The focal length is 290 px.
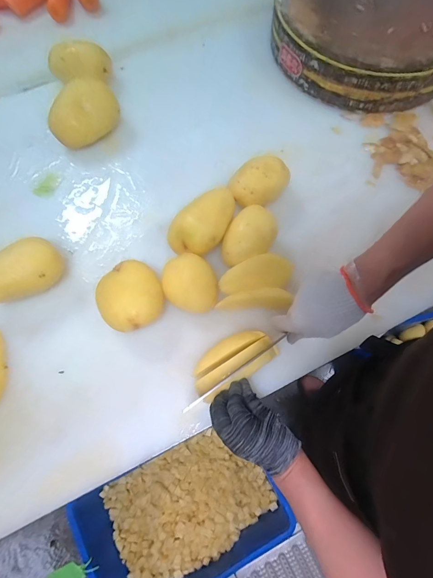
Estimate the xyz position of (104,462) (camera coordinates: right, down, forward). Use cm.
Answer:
(-15.8, 24.8, 40.1)

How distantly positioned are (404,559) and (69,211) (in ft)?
2.18

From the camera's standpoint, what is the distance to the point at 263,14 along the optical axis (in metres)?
0.81

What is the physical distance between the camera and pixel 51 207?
595 mm

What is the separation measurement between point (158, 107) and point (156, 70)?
0.384 ft

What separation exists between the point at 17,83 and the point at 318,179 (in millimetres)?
693

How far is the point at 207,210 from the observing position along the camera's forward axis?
487mm

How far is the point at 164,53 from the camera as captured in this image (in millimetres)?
751

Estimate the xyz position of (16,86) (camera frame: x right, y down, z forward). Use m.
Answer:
(-0.435, -0.436, 0.717)

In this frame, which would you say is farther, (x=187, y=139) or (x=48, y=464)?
(x=187, y=139)

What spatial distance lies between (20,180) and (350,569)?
30.82 inches

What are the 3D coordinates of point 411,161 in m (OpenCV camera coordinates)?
(0.400, -0.254, 0.604)

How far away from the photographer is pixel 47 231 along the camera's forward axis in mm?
577

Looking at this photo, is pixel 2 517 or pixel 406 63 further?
pixel 406 63

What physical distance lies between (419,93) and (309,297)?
0.59m

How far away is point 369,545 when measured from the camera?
26.7 cm

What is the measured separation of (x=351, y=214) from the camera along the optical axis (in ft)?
1.93

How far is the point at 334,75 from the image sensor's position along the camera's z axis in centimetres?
63.9

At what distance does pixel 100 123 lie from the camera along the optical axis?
614mm

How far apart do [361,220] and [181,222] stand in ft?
1.17

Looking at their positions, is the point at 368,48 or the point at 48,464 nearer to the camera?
the point at 48,464

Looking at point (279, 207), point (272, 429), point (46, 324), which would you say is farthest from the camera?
point (279, 207)

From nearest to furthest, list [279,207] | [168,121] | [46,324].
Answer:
1. [46,324]
2. [279,207]
3. [168,121]
